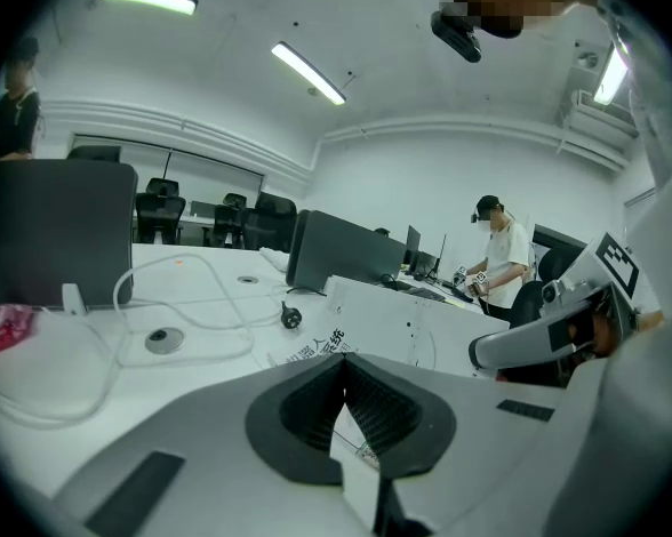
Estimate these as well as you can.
Straight-line distance, the surface at (x=480, y=256) to the surface at (x=468, y=203): 0.71m.
From where the picture was taken, the surface at (x=327, y=189) is about 3.35m away.
Ranking the surface at (x=480, y=256) and the surface at (x=236, y=283) by depth, the farther comes out as the surface at (x=480, y=256).
Relative to the camera, the surface at (x=468, y=203) sits at a depth of 1.83m.
In terms of distance to the camera, between the surface at (x=245, y=130) and the surface at (x=473, y=178) the larger belongs to the surface at (x=245, y=130).
The surface at (x=191, y=176) is at a depth of 2.25m.
As the crow flies, the surface at (x=473, y=178) to the surface at (x=191, y=176) is 4.36m.
